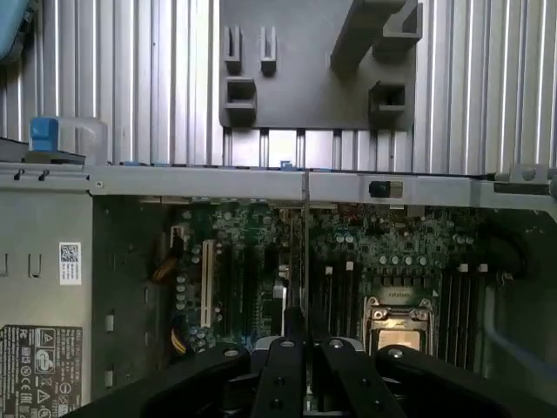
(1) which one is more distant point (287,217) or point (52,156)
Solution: point (287,217)
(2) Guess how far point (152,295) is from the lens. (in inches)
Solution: 12.1
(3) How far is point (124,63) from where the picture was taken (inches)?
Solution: 14.1
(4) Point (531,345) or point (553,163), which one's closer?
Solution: point (531,345)
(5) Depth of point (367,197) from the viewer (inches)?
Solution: 7.9
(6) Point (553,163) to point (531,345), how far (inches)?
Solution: 8.1
